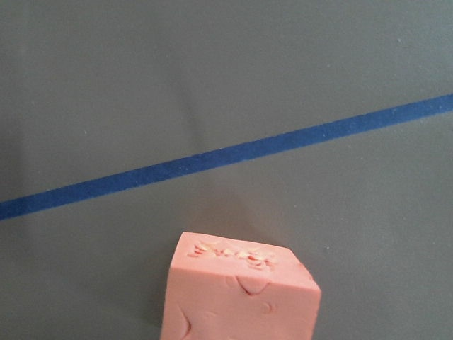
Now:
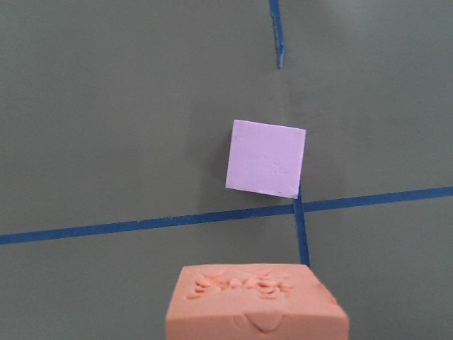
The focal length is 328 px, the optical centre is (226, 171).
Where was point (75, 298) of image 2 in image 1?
out of view
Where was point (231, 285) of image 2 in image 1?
moved
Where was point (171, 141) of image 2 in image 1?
out of view
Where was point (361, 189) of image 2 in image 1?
[58, 174]
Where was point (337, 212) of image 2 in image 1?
[21, 223]
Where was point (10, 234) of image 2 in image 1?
out of view
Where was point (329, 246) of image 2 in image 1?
[15, 286]
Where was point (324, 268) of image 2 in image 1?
[13, 327]
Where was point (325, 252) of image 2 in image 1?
[11, 298]
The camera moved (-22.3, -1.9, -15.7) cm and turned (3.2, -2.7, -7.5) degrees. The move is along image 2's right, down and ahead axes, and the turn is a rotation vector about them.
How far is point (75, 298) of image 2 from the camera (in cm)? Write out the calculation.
In image 1: out of view, so can't triangulate
Depth by eye: about 34.1 cm
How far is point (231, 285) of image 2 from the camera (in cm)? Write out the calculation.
In image 1: it moved, so can't triangulate
Depth by eye: about 13.8 cm
